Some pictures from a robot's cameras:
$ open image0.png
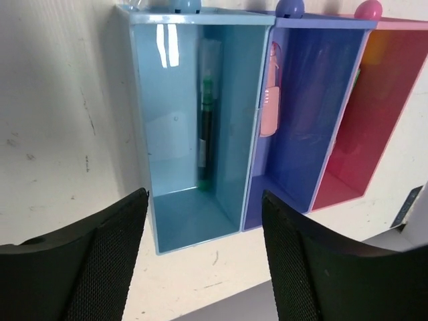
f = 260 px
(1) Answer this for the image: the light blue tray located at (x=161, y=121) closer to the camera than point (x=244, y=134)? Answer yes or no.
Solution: No.
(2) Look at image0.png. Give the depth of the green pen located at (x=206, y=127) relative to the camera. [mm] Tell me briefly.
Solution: 231 mm or so.
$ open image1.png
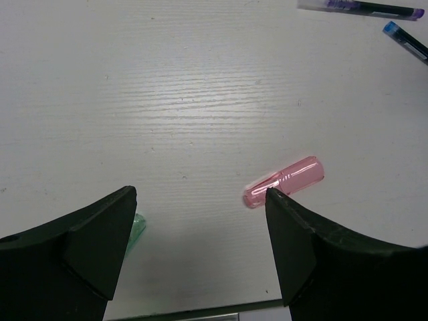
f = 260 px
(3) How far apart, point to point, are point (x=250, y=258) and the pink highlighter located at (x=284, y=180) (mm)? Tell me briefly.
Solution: Just about 87 mm.
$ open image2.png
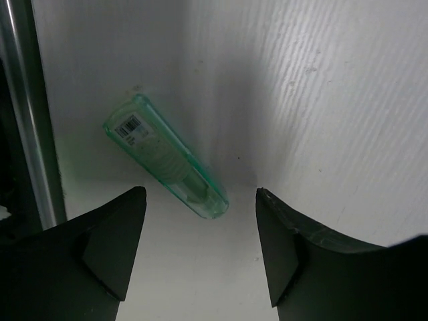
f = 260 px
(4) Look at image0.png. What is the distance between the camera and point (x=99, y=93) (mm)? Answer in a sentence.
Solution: The depth is 193 mm.
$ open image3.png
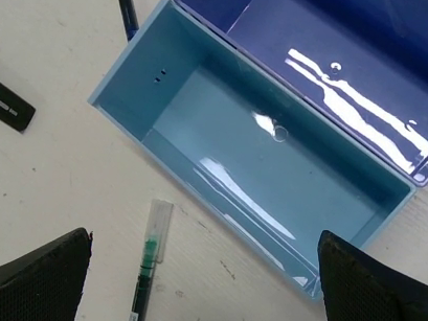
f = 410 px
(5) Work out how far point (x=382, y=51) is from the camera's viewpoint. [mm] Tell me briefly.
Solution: About 263 mm from the camera.
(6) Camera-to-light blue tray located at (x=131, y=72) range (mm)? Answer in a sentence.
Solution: Its depth is about 247 mm.
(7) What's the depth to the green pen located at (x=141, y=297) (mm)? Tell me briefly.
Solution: About 289 mm.
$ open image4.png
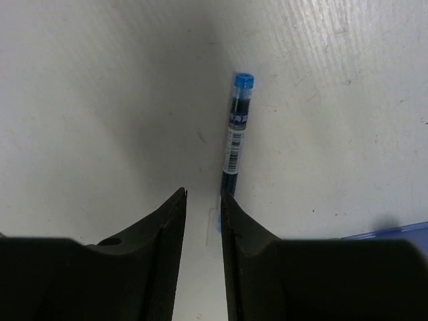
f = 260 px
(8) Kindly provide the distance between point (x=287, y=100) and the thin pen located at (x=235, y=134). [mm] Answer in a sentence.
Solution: That's roughly 32 mm.
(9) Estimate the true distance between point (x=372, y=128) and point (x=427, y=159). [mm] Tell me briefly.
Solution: 42 mm or so.
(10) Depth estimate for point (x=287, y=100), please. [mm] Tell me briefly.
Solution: 137 mm or so.
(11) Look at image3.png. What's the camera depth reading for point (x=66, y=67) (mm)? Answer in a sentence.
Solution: Its depth is about 336 mm.
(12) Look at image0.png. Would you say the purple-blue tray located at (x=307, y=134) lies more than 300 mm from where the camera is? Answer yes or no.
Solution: No.
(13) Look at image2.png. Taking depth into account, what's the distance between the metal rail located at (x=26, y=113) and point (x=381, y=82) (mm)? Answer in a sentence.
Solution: I'd say 183 mm.
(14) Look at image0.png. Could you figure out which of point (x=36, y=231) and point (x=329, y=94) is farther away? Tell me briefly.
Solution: Point (x=36, y=231), by depth.
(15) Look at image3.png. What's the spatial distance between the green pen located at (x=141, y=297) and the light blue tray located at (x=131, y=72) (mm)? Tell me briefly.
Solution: 156 mm
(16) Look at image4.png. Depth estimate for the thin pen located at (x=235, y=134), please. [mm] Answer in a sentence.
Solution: The camera is 143 mm from the thin pen located at (x=235, y=134).
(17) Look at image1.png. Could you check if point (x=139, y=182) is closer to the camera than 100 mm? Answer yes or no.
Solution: No.
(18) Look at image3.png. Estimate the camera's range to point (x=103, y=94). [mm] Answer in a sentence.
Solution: I'd say 239 mm.
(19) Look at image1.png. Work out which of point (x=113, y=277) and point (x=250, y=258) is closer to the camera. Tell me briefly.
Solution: Going with point (x=113, y=277).
